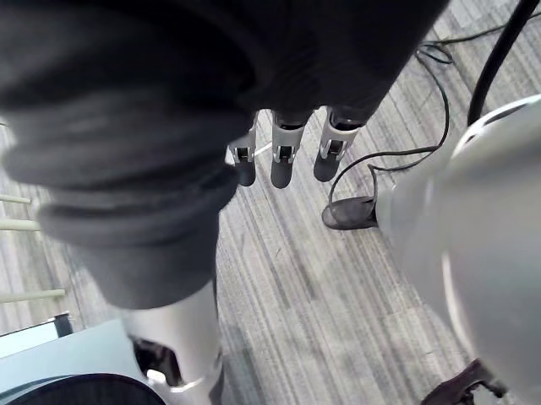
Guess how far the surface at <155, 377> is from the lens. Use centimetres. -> 6.4 cm
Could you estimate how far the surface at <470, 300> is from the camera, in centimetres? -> 10.5 cm
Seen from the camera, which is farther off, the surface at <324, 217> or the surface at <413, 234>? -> the surface at <324, 217>
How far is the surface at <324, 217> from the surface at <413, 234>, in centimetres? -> 41.1 cm
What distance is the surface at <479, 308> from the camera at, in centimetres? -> 10.1 cm
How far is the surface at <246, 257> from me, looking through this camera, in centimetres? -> 64.0 cm
